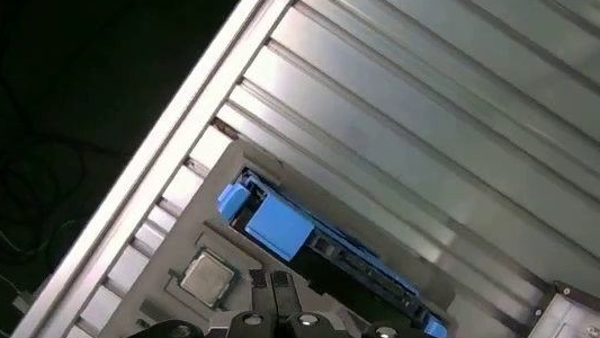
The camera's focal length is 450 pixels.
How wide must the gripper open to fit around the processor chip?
3.4 centimeters
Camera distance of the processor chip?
34.2 centimeters
